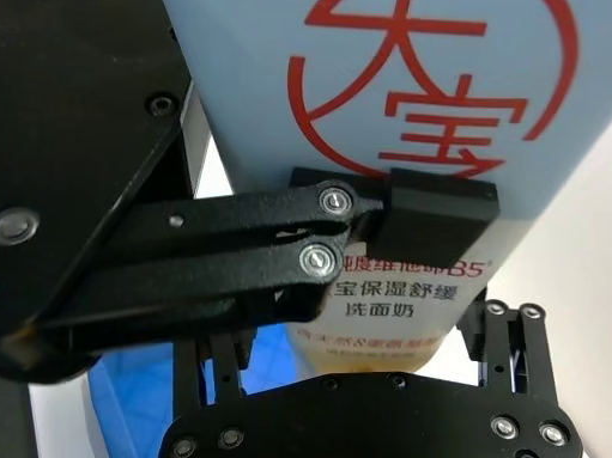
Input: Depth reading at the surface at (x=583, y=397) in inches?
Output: Around 19.1 in.
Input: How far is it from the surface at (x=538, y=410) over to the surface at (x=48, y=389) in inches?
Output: Close to 15.7 in.
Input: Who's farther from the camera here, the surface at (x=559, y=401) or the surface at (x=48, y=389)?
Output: The surface at (x=559, y=401) is more distant.
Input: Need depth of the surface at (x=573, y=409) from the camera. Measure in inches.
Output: It's roughly 19.6 in from the lens.
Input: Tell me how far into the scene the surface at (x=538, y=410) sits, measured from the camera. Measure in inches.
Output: Estimated at 4.3 in.
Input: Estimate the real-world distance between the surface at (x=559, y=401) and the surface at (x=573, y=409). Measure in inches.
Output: It's about 0.6 in.
